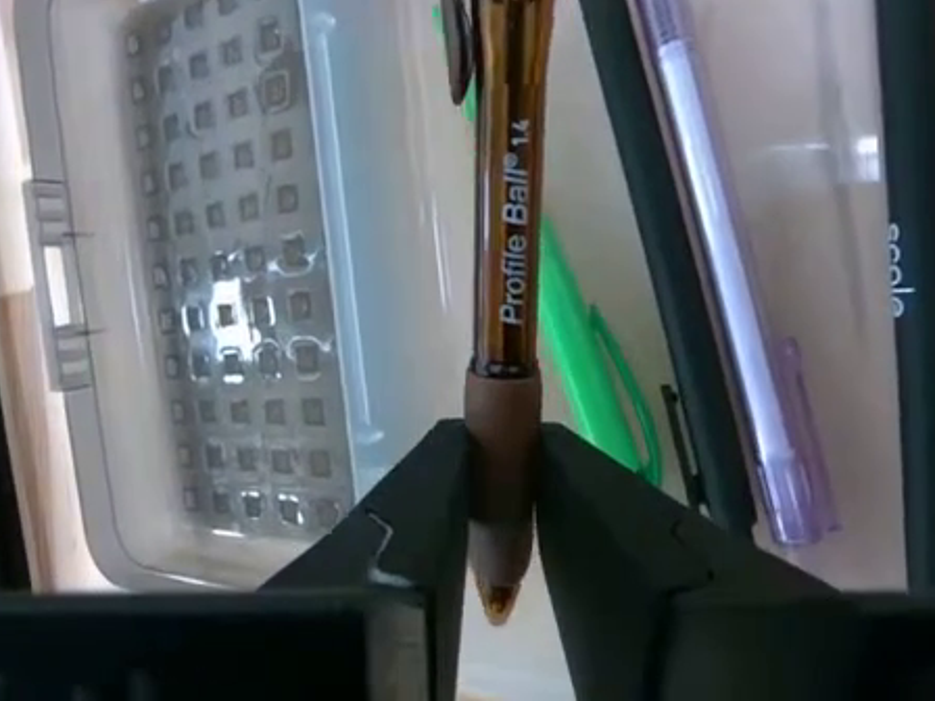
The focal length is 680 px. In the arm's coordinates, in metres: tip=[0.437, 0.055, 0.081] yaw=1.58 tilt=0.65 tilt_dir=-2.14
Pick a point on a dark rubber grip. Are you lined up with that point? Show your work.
Dark rubber grip: at (499, 401)
Where the gripper would land, going straight down: (599, 415)
Gap right in the image ≈ 0.007 m (measured in the arm's xy plane; from this camera angle, the point appears left of the landing spot)
Gap up in the image ≈ 0.010 m
Image right, in the arm's axes = (cos(yaw), sin(yaw)) = (cos(1.58), sin(1.58)) = (-0.009, 1.000)
Image up, in the arm's axes = (-sin(yaw), cos(yaw)) = (-1.000, -0.009)
Move = gap right × image right + gap up × image up = 0.007 × (-0.009, 1.000) + 0.010 × (-1.000, -0.009) = (-0.010, 0.007) m
New position = tip + move = (0.437, 0.055) + (-0.010, 0.007) = (0.427, 0.062) m
Length of the move = √((-0.010)² + 0.007²) = 0.012 m
Lined up (within 0.02 m)? 0.012 < 0.02, so yes
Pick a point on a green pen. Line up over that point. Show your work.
Green pen: at (612, 376)
Where the gripper would land, going straight down: (599, 415)
Gap right in the image ≈ 0.001 m
Gap up in the image ≈ 0.008 m
Image right, in the arm's axes = (cos(yaw), sin(yaw)) = (cos(1.58), sin(1.58)) = (-0.009, 1.000)
Image up, in the arm's axes = (-sin(yaw), cos(yaw)) = (-1.000, -0.009)
Move = gap right × image right + gap up × image up = 0.001 × (-0.009, 1.000) + 0.008 × (-1.000, -0.009) = (-0.008, 0.001) m
New position = tip + move = (0.437, 0.055) + (-0.008, 0.001) = (0.429, 0.056) m
Length of the move = √((-0.008)² + 0.001²) = 0.008 m
Lined up to begin with (within 0.02 m)? 0.008 < 0.02, so yes
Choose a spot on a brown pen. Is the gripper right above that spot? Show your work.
Brown pen: at (510, 159)
Where the gripper would land, going straight down: (599, 415)
Gap right in the image ≈ 0.011 m (measured in the arm's xy plane; from this camera angle, the point appears left of the landing spot)
Gap up in the image ≈ 0.042 m
Image right, in the arm's axes = (cos(yaw), sin(yaw)) = (cos(1.58), sin(1.58)) = (-0.009, 1.000)
Image up, in the arm's axes = (-sin(yaw), cos(yaw)) = (-1.000, -0.009)
Move = gap right × image right + gap up × image up = 0.011 × (-0.009, 1.000) + 0.042 × (-1.000, -0.009) = (-0.042, 0.011) m
New position = tip + move = (0.437, 0.055) + (-0.042, 0.011) = (0.395, 0.066) m
Length of the move = √((-0.042)² + 0.011²) = 0.043 m
Lined up (within 0.02 m)? 0.043 ≥ 0.02, so no
